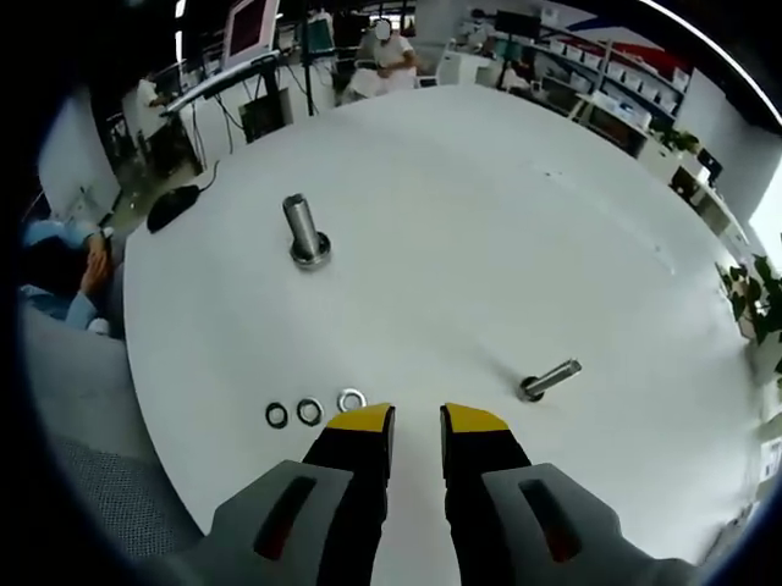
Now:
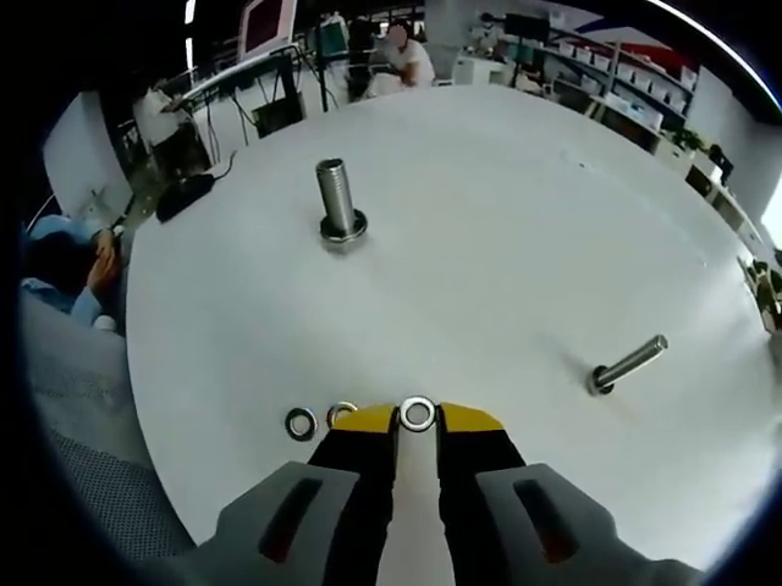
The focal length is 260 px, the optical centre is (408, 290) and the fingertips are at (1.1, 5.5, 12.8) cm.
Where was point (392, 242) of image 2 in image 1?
[356, 259]
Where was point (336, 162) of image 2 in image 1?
[299, 200]
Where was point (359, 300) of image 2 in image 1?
[323, 314]
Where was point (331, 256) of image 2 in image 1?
[300, 275]
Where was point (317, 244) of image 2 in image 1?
[288, 263]
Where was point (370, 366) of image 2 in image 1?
[330, 369]
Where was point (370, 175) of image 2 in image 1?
[341, 189]
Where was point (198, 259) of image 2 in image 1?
[188, 272]
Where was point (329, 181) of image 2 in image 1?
[294, 215]
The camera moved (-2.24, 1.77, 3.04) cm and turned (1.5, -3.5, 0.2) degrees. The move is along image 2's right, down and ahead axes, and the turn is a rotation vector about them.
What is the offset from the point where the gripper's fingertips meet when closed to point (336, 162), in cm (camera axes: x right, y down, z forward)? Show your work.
In image 1: (299, 200)
Lens distortion: significant, but it mostly cancels in the depth
Without the rotation = (299, 200) rotated by (-1.5, 3.5, -0.2) degrees = (318, 210)
Parallax in y = 210 - 162 = 48 px
Pixels from centre = 210 - 290 = -80 px
Depth = (focal length × move down - pixels from centre × move ahead) / parallax = (260 × 1.77 - (-80) × 3.04) / 48 = (460.2 - (-243.2)) / 48 = 703.4 / 48 = 14.7 cm
Right of the camera ≈ -4.6 cm
Down from the camera ≈ -8.2 cm
From the fingertips = (right, down, depth) - fingertips = (-4.6, -8.2, 14.7) - (1.1, 5.5, 12.8) = (-5.7, -13.7, 1.9) cm
Between the fingers? no
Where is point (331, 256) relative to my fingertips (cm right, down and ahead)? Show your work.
In image 1: (300, 275)
Lens distortion: small
Without the rotation = (300, 275) rotated by (-1.5, 3.5, -0.2) degrees = (318, 282)
Parallax in y = 282 - 256 = 26 px
Pixels from centre = 282 - 290 = -8 px
Depth = (focal length × move down - pixels from centre × move ahead) / parallax = (260 × 1.77 - (-8) × 3.04) / 26 = (460.2 - (-24.32)) / 26 = 484.52 / 26 = 18.6 cm
Right of the camera ≈ -5.7 cm
Down from the camera ≈ -2.5 cm
From the fingertips = (right, down, depth) - fingertips = (-5.7, -2.5, 18.6) - (1.1, 5.5, 12.8) = (-6.8, -8.0, 5.8) cm
Between the fingers? no
